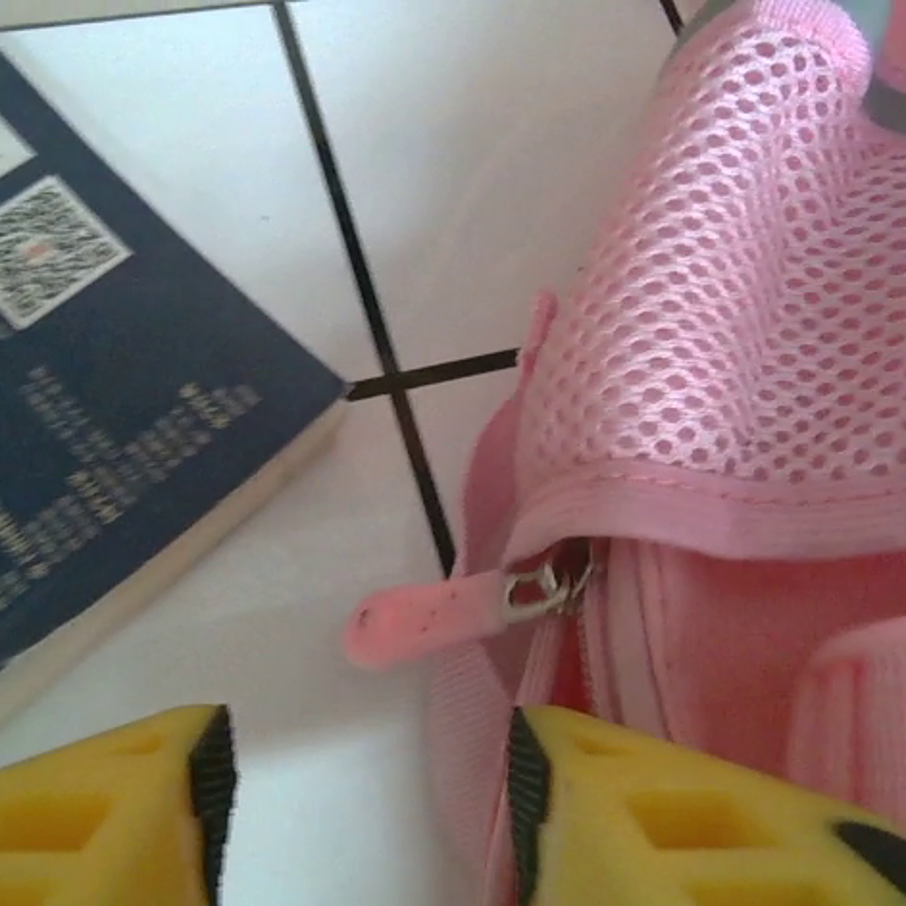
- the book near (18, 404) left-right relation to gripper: left
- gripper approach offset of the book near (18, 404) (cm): 5.0
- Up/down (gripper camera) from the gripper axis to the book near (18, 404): up
